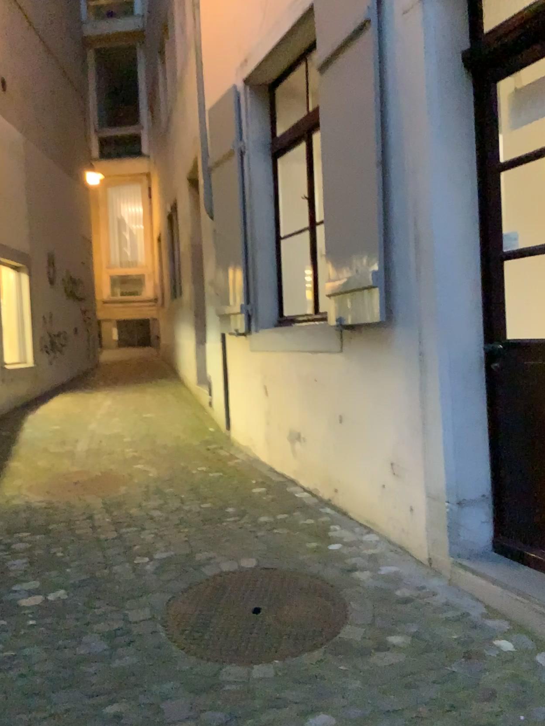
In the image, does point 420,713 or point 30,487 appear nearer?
point 420,713

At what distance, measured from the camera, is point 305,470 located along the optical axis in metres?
4.36

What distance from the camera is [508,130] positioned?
3266mm

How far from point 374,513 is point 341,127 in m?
1.96

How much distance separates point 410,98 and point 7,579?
9.06 feet

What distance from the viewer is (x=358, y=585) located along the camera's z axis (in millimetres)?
2958

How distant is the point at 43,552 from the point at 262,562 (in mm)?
1096

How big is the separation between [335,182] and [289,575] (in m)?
1.96

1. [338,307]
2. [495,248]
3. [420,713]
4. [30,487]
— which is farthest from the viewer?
[30,487]

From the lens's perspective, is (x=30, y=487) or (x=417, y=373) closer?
(x=417, y=373)

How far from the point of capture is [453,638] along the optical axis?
2.51 meters

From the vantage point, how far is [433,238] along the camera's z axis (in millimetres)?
2921

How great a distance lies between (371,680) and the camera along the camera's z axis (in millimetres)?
2287

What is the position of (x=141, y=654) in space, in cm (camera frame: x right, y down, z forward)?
(-47, 105, 251)

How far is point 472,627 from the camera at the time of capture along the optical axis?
2.57 meters

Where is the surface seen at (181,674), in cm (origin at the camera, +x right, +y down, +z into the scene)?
(-31, 106, 238)

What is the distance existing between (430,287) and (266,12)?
107 inches

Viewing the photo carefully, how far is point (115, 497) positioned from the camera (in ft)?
14.0

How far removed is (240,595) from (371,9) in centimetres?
267

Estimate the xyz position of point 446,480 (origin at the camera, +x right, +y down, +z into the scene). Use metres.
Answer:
(0.76, 0.51, 3.03)

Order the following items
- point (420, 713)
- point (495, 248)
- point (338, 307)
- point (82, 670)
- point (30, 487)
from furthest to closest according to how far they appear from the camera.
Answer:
1. point (30, 487)
2. point (338, 307)
3. point (495, 248)
4. point (82, 670)
5. point (420, 713)

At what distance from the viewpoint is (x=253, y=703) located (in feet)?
7.20
